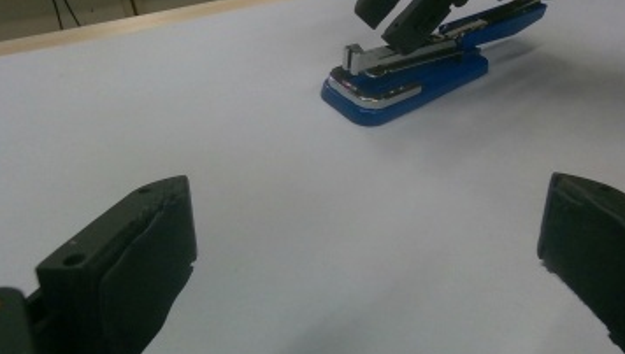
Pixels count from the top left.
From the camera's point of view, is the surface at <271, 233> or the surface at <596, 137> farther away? the surface at <596, 137>
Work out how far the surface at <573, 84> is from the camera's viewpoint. approximately 28.3cm
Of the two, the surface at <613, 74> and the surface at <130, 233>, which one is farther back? the surface at <613, 74>
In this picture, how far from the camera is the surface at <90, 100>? approximately 26.6cm
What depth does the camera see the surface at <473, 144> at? approximately 22.9cm
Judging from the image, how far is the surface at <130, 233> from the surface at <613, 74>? approximately 37.2cm
